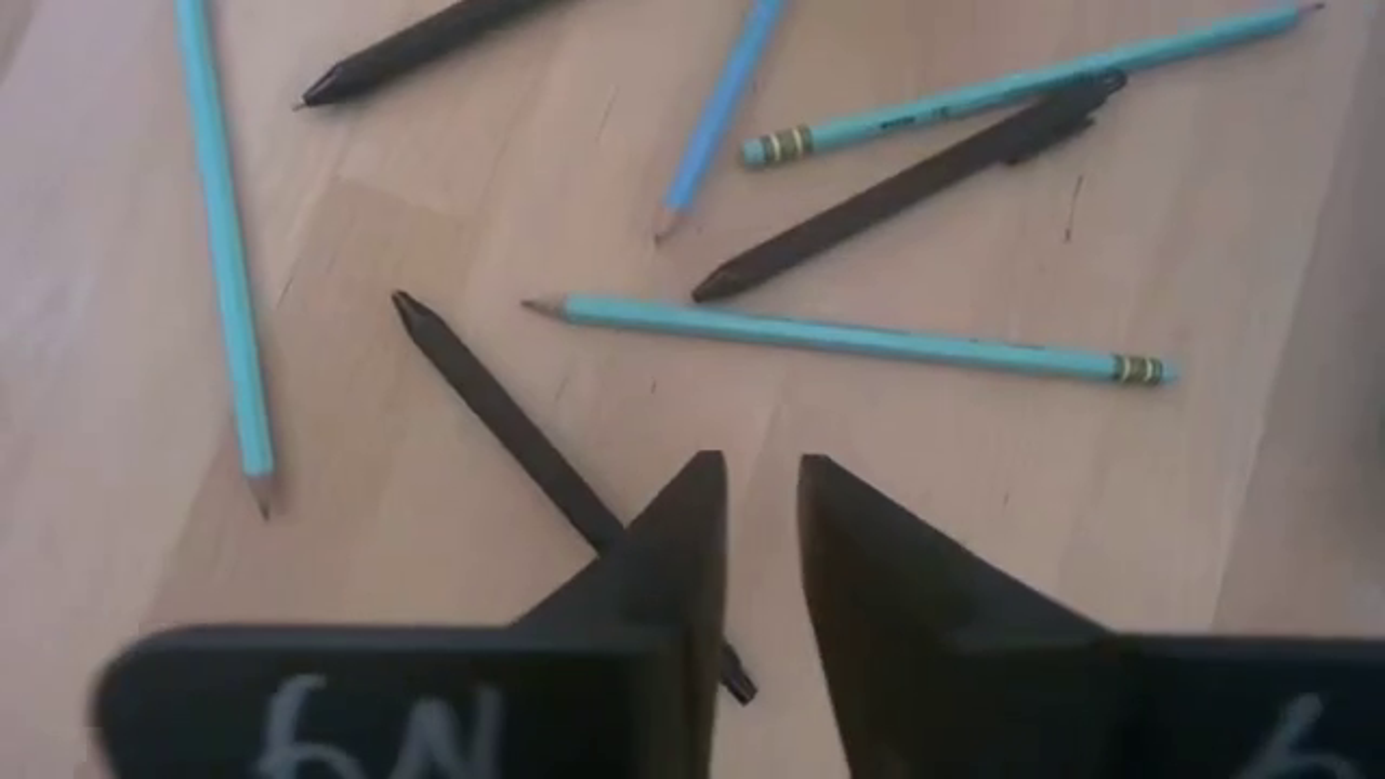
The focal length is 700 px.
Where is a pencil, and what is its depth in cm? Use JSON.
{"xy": [585, 310], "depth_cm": 19.3}
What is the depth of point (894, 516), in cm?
8.2
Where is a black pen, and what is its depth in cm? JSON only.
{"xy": [1054, 117], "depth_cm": 20.9}
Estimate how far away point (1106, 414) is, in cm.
20.4
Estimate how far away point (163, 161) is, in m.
0.19
